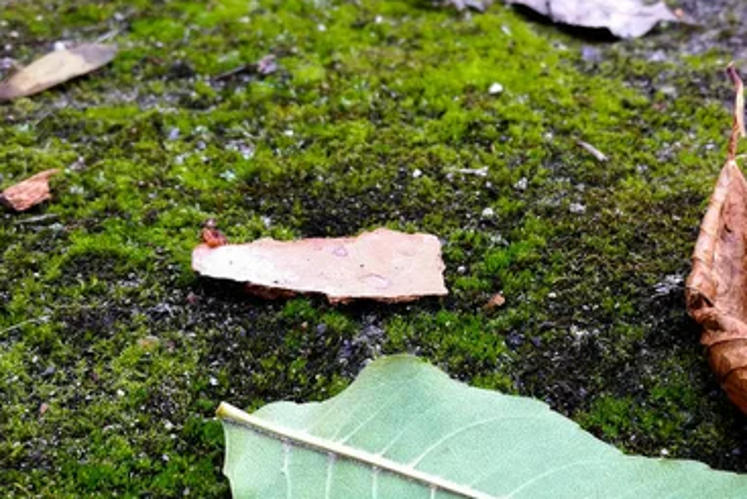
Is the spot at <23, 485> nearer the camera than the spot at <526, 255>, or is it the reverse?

the spot at <23, 485>

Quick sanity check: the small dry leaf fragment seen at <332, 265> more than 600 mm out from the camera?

no

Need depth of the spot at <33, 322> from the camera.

236 mm

